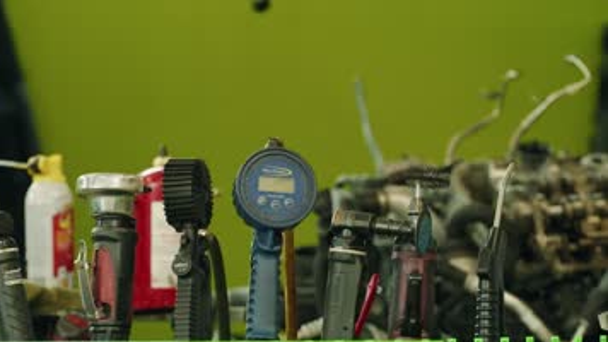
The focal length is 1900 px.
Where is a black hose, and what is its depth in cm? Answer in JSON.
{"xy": [219, 286], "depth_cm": 210.1}
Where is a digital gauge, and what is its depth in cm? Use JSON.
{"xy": [270, 216], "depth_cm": 190.8}
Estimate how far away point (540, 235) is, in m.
2.917
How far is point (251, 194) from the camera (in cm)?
190.9
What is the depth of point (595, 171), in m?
2.958
